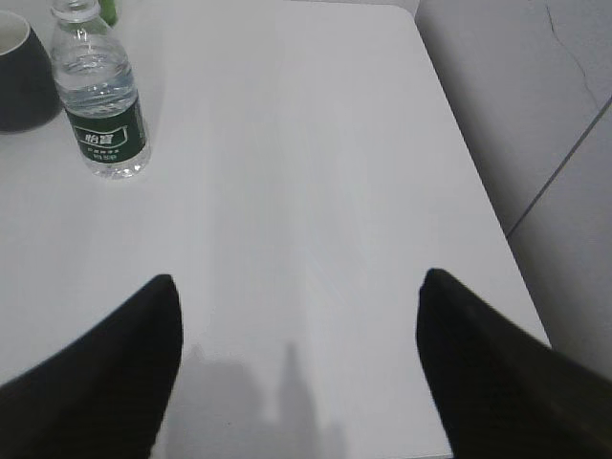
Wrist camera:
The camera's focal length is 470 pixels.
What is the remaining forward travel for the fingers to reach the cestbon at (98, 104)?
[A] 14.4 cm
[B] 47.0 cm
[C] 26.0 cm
[C]
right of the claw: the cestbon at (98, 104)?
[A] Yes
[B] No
[B]
